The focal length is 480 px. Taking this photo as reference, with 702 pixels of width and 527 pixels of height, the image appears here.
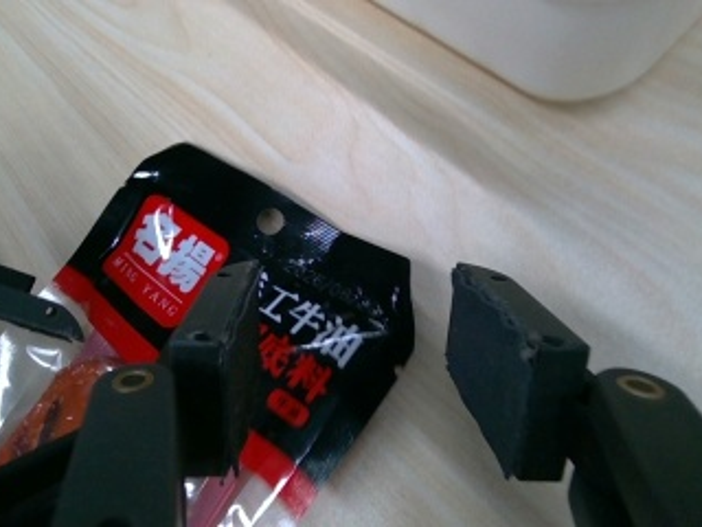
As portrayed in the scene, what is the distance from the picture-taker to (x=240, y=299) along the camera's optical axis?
0.084 m

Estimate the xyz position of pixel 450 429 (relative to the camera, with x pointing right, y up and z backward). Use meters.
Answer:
(0.025, -0.043, -0.125)

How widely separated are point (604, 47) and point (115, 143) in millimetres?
161

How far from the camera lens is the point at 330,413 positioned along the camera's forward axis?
12.1cm

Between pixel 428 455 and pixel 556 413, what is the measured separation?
0.195 ft

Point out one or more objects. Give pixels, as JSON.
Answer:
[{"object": "black header", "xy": [205, 264]}]

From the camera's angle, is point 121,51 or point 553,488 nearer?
point 553,488

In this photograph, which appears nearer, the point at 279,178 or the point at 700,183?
the point at 700,183

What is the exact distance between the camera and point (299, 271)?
0.136 meters

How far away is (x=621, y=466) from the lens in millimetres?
57

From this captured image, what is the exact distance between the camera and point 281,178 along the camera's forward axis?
156 millimetres

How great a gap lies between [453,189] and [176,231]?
0.285 ft

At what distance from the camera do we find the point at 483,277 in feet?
0.311

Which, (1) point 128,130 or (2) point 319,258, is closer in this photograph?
(2) point 319,258

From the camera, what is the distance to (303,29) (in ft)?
0.558

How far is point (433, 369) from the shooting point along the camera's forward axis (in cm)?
13.0

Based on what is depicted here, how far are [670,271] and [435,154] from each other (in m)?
0.067

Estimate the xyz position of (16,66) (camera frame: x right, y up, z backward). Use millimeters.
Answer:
(-151, 89, -202)
